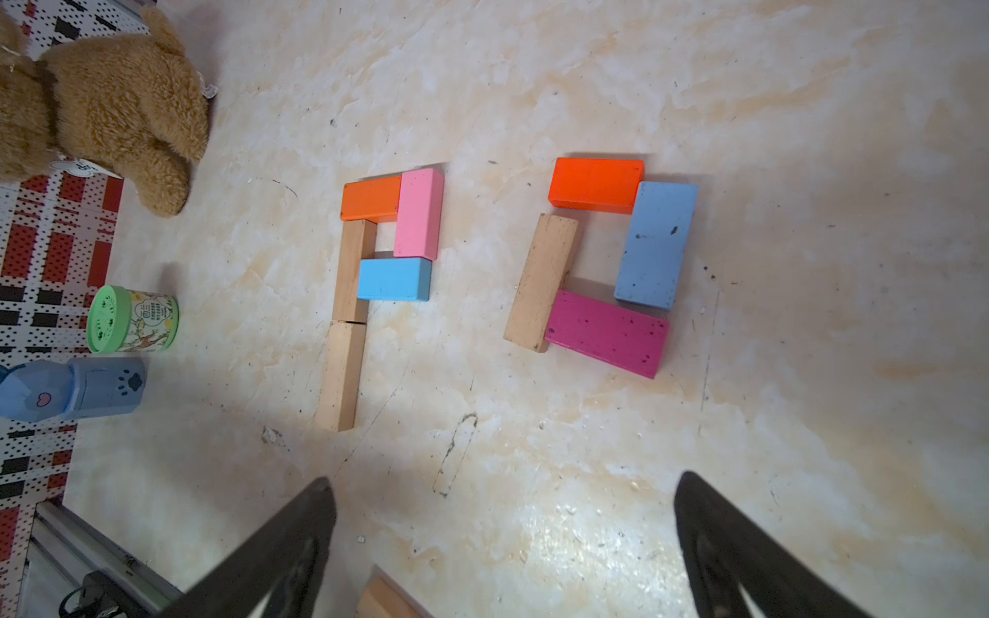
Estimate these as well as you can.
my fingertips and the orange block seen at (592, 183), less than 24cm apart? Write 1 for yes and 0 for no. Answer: 1
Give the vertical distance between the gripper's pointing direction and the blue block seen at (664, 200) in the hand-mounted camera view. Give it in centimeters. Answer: Relative to where the jaws point in the wrist view, the blue block seen at (664, 200) is 5.2cm up.
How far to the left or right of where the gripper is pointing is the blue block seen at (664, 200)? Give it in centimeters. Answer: Centering the tool tip on the blue block seen at (664, 200) calls for a sideways translation of 8.5cm to the right.
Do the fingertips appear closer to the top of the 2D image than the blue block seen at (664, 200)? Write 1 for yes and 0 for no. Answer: 0.
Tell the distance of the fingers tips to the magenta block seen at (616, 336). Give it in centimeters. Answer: The straight-line distance between the gripper tips and the magenta block seen at (616, 336) is 11.2cm.
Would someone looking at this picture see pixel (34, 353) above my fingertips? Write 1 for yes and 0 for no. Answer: 1.
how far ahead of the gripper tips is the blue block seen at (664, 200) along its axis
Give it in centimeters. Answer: The along-axis distance from the fingertips to the blue block seen at (664, 200) works out to 12.1cm.
